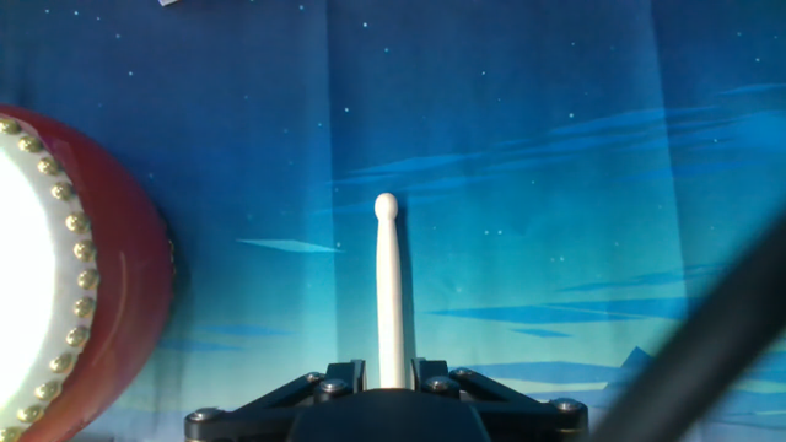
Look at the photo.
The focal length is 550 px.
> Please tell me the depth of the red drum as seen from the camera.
about 24.4 centimetres
